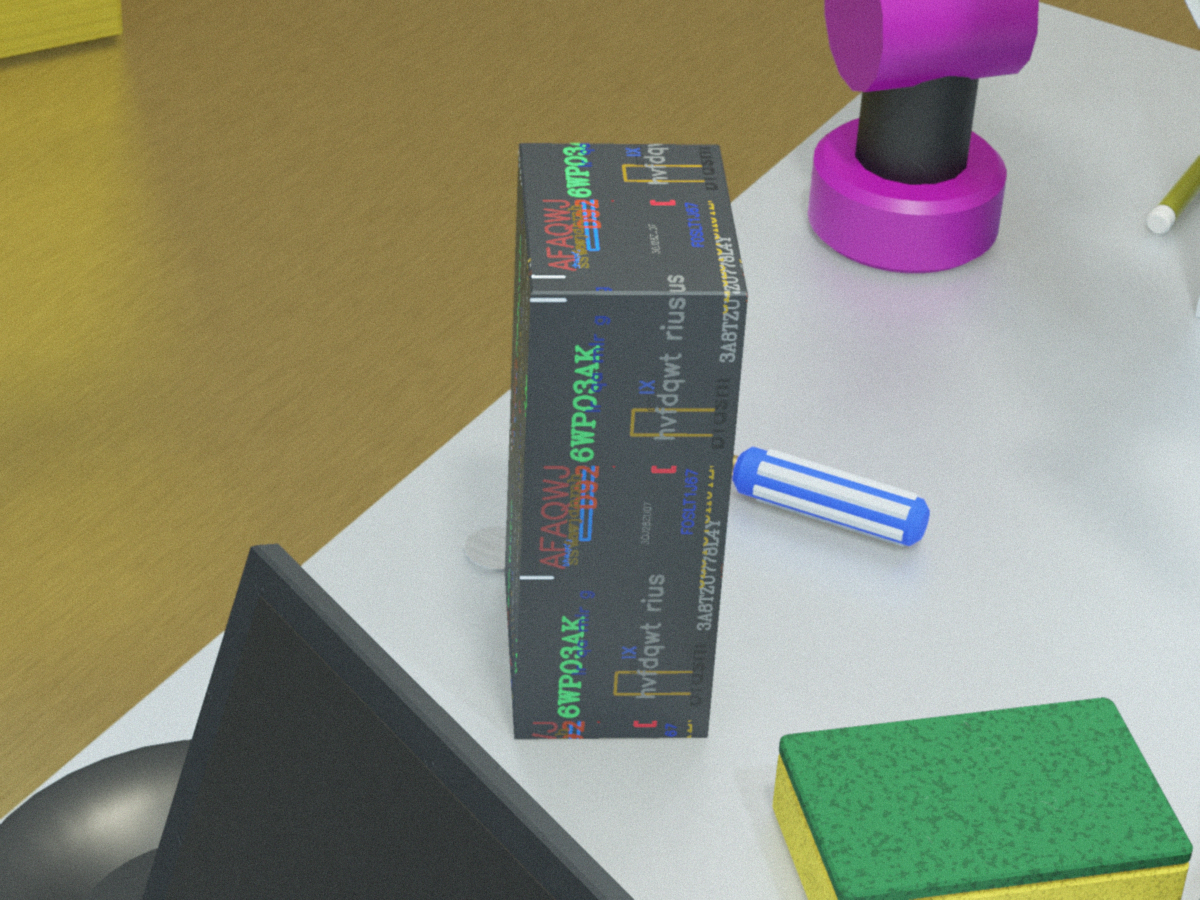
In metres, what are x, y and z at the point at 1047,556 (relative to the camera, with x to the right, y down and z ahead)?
(0.163, 0.039, 1.028)

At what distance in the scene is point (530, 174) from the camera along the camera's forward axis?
34.86 inches

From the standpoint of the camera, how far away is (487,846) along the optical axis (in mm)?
600

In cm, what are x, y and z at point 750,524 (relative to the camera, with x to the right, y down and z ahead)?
(5.5, 2.7, 103.6)

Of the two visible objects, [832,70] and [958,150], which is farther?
[832,70]

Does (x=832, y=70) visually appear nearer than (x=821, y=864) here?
No

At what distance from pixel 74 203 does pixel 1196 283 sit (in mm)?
1754

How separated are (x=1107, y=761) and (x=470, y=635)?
224 mm

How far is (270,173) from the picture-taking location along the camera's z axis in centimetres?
281.7

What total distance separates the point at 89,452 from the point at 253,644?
180.3cm

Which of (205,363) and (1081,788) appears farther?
(205,363)

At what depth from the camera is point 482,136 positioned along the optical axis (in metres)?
2.90

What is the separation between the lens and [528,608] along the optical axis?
0.90 meters

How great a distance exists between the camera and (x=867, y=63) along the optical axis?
1.13m

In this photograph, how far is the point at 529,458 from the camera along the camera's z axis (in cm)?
86.7

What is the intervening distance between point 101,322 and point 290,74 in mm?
499

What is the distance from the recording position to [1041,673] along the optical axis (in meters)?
0.97

